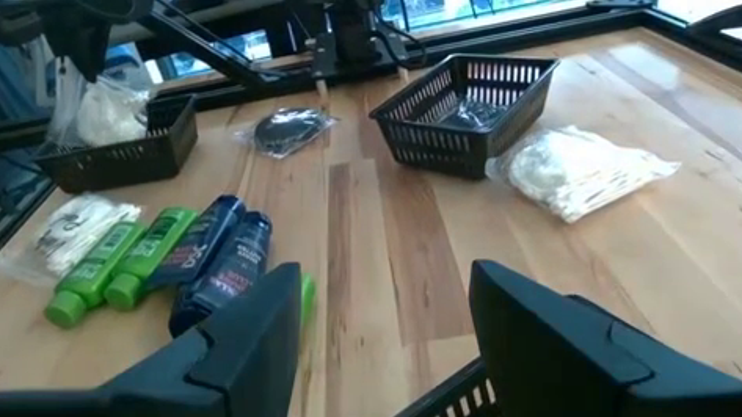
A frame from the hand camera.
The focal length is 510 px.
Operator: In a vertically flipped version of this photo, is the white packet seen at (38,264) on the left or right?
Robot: Left.
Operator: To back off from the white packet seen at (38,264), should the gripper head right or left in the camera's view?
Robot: Right.
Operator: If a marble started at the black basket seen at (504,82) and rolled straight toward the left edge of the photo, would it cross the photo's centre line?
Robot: Yes.
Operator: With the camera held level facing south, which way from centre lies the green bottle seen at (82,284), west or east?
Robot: East.
